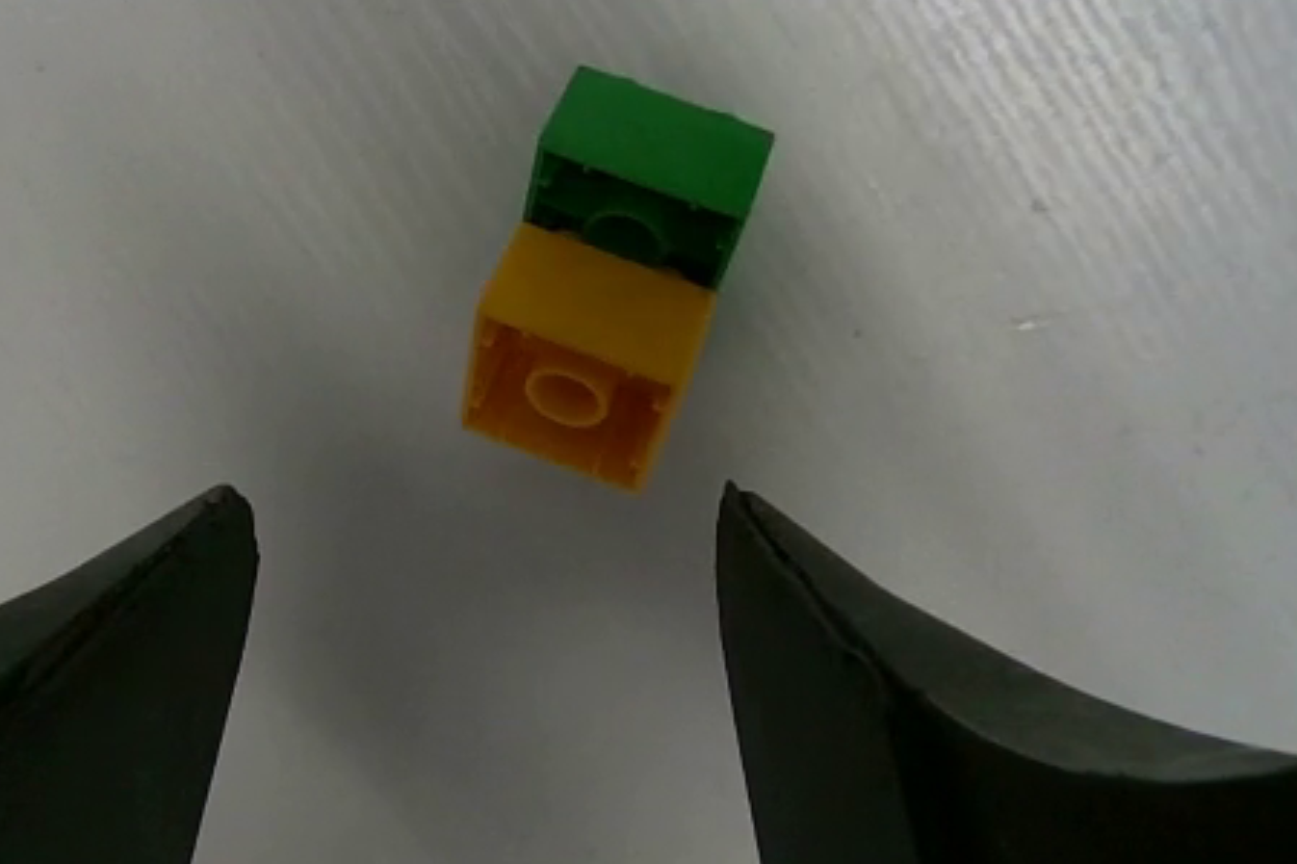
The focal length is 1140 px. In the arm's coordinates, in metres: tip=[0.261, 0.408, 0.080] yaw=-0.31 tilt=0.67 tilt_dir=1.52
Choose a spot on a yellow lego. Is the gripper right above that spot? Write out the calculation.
Yellow lego: pixel (584, 336)
Going straight down, the gripper lands at: (536, 440)
Gap right in the picture ≈ 0.009 m
Gap up in the picture ≈ 0.021 m
Picture right, in the arm's axes = (cos(yaw), sin(yaw)) = (cos(-0.31), sin(-0.31)) = (0.952, -0.305)
Picture up, in the arm's axes = (-sin(yaw), cos(yaw)) = (0.305, 0.952)
Move = gap right × picture right + gap up × picture up = 0.009 × (0.952, -0.305) + 0.021 × (0.305, 0.952) = (0.015, 0.017) m
Goal = tip + move = (0.261, 0.408) + (0.015, 0.017) = (0.276, 0.425) m
Length of the move = √(0.015² + 0.017²) = 0.023 m
Lined up (within 0.02 m)? 0.023 ≥ 0.02, so no
